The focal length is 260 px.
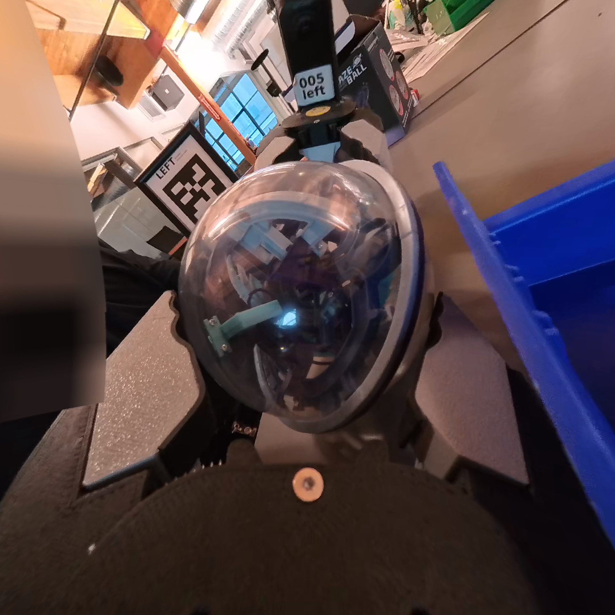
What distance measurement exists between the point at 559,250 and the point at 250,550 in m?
0.196

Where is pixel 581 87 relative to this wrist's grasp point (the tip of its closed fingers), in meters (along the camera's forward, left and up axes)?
(0.103, -0.272, 0.204)

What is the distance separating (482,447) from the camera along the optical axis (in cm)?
6.0

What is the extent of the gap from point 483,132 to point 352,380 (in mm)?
389

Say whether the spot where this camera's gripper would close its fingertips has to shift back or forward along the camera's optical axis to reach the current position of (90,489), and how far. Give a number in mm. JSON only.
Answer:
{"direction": "back", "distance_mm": 100}

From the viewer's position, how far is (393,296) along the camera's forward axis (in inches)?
3.98

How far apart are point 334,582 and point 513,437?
52mm

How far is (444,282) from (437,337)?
0.443 ft

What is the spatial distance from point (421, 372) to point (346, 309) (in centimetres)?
3.9

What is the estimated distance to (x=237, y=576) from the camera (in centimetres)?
3.9

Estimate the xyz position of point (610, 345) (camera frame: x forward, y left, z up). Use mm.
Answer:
(121, -142, -18)

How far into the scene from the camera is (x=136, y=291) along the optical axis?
0.381 metres

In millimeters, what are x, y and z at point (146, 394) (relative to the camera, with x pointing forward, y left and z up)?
(72, 45, -24)

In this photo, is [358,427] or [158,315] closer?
[158,315]

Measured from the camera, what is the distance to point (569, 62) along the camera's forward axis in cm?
29.8

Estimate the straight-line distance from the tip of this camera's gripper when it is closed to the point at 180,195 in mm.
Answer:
815

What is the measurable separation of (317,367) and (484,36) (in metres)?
0.888

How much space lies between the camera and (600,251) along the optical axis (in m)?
0.140

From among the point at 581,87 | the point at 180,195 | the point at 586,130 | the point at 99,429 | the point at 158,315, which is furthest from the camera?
the point at 180,195

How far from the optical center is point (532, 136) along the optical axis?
0.256 metres

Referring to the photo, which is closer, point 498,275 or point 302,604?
point 302,604

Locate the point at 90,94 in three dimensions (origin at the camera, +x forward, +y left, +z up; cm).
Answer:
(413.5, 347.2, 340.6)

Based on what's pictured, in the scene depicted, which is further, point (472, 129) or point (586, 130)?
point (472, 129)

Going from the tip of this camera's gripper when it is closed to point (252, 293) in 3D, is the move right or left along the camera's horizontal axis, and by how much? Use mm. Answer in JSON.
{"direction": "left", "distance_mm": 24}

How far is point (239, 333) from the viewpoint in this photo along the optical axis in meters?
0.116

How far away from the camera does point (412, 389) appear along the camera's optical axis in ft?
0.242

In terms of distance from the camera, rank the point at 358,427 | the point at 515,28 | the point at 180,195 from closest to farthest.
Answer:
the point at 358,427
the point at 515,28
the point at 180,195
